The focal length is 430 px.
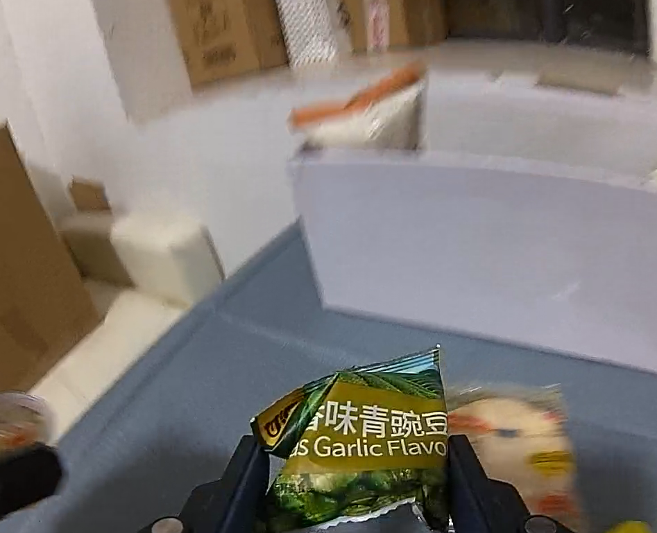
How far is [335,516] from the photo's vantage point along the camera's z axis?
94 millimetres

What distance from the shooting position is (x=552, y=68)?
426 millimetres

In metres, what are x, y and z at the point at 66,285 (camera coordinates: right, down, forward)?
(-0.538, 0.019, 0.761)

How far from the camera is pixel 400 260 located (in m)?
0.260

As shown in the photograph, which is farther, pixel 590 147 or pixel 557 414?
pixel 590 147

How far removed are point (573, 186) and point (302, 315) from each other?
0.690ft

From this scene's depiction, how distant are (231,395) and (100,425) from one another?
4.20 inches

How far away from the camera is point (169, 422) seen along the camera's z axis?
0.253 meters

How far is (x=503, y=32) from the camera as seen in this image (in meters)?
0.815

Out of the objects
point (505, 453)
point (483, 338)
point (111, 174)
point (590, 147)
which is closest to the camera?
point (505, 453)

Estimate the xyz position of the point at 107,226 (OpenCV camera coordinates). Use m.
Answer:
(-0.545, -0.117, 0.959)

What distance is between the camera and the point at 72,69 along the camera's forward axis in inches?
31.53

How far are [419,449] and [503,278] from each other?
15.6 centimetres

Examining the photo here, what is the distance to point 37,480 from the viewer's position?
0.319 ft

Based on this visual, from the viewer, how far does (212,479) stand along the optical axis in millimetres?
211

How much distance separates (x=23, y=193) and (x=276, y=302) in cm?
64.8

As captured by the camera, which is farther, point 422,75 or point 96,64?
point 96,64

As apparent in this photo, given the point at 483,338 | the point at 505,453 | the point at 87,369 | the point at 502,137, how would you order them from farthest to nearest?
the point at 87,369 > the point at 502,137 > the point at 483,338 > the point at 505,453

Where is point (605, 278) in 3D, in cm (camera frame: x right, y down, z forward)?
(14.6, 0.1, 19.3)

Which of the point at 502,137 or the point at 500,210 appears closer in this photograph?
the point at 500,210

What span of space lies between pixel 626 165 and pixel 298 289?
31.7 centimetres

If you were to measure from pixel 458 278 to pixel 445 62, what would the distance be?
15.72 inches

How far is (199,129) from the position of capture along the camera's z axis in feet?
2.277
